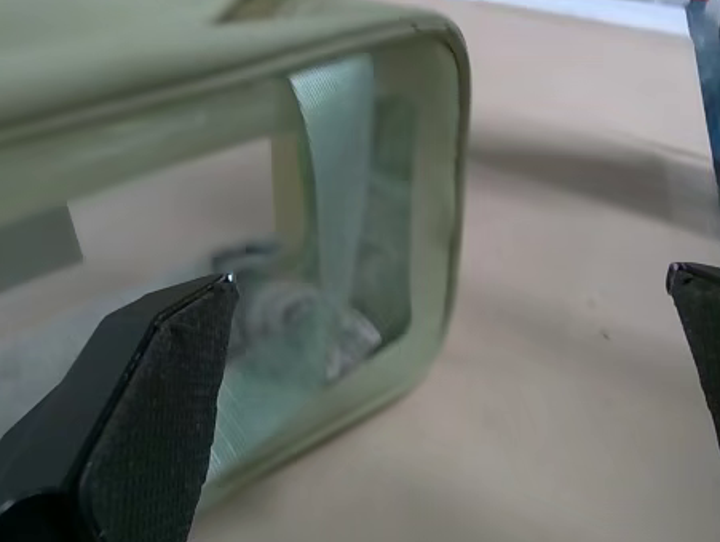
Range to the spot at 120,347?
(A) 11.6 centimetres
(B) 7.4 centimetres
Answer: (B) 7.4 centimetres
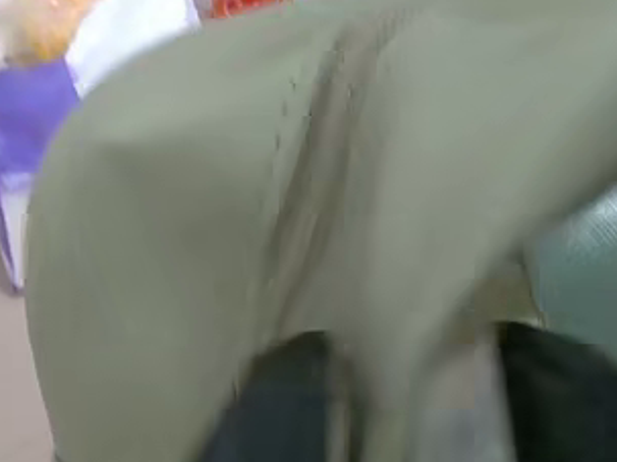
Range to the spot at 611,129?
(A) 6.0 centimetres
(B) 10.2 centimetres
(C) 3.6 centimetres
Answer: (B) 10.2 centimetres
